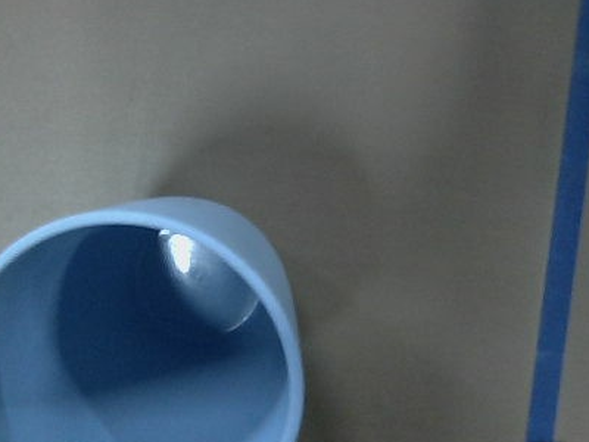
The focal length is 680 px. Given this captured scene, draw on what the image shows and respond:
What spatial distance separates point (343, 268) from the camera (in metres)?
0.25

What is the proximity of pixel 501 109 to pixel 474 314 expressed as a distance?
0.07 meters

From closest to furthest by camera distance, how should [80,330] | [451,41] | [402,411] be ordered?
[80,330] → [451,41] → [402,411]

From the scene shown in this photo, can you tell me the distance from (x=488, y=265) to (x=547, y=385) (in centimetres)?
5.0

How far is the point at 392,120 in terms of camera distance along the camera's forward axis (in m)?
0.24

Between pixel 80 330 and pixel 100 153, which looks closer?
pixel 80 330

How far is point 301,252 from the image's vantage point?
0.811ft

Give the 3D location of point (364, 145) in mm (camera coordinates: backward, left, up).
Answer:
(-240, -25, 27)

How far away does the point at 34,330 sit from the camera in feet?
0.61

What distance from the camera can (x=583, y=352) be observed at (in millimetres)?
250

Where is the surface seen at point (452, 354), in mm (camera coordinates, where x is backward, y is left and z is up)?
(-251, -58, -48)

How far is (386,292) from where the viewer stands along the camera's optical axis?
249 millimetres

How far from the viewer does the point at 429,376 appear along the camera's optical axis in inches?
9.97

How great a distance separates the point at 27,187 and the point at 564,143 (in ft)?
0.63

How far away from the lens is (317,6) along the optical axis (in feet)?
0.76

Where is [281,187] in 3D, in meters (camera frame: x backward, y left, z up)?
(-0.244, 0.005, 0.012)

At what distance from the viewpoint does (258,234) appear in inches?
9.38

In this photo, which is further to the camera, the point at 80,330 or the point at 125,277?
the point at 125,277

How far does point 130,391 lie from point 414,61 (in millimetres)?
144

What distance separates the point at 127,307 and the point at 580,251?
16.1 centimetres

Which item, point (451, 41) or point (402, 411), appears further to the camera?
point (402, 411)

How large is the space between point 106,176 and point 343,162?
86 mm

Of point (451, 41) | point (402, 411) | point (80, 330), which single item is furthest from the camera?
point (402, 411)
